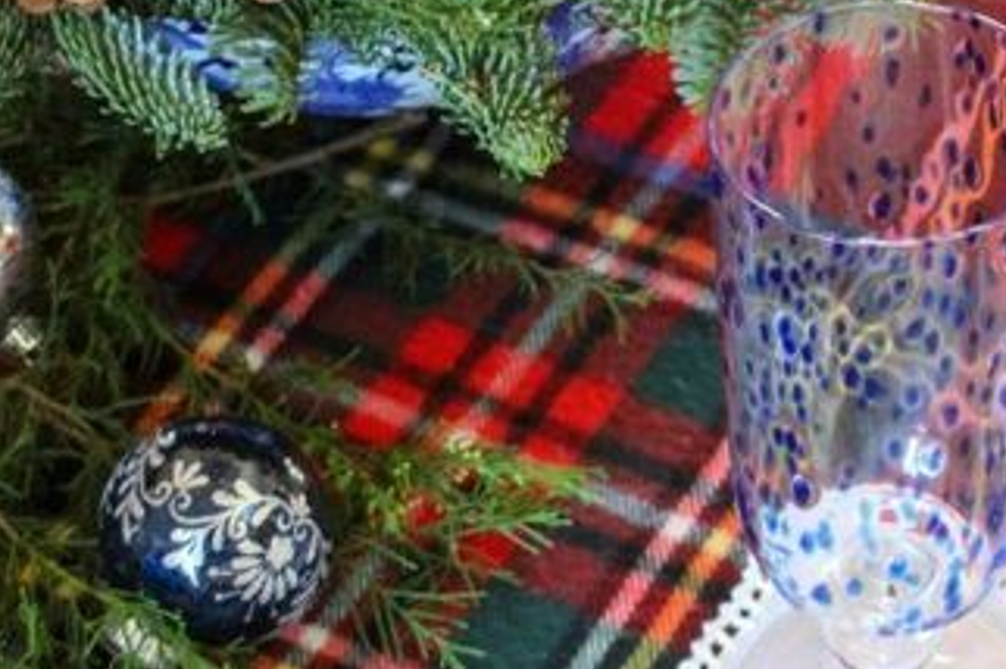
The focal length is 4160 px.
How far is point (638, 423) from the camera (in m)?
1.124
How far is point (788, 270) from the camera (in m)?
0.941
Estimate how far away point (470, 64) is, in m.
1.069
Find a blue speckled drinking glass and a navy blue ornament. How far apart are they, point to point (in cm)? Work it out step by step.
Blue speckled drinking glass: at (885, 317), depth: about 95.1 cm
Navy blue ornament: at (217, 529), depth: about 102.9 cm
Offset in the image plane: about 16.7 cm
Depth offset = 102.9 - 95.1 = 7.8 cm
Straight-line distance = sqrt(offset in the image plane^2 + depth offset^2) = sqrt(16.7^2 + 7.8^2) = 18.4 cm
